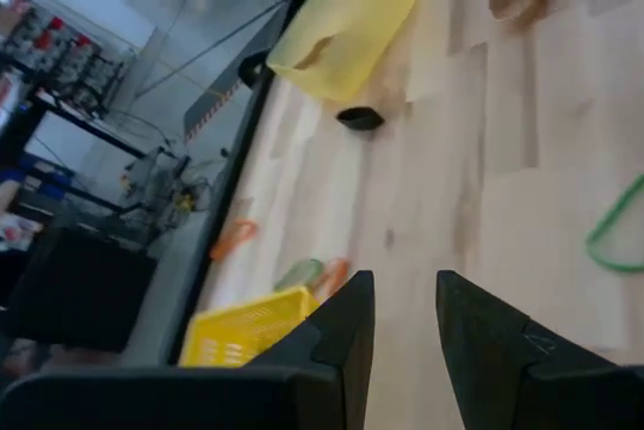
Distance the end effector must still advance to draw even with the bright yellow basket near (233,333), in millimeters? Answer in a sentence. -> The forward offset of the bright yellow basket near (233,333) from the gripper's fingertips along the gripper's axis is 216 millimeters.
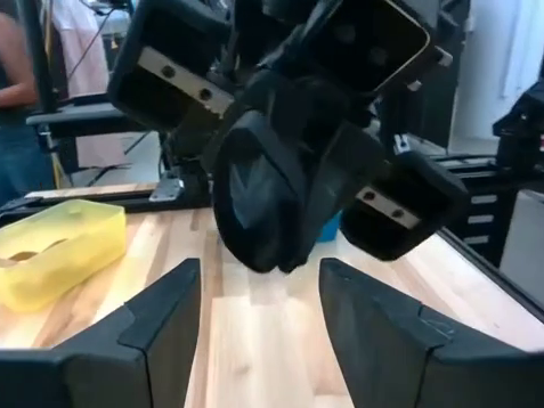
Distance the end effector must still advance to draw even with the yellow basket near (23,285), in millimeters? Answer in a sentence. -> The forward offset of the yellow basket near (23,285) from the gripper's fingertips along the gripper's axis is 268 millimeters.
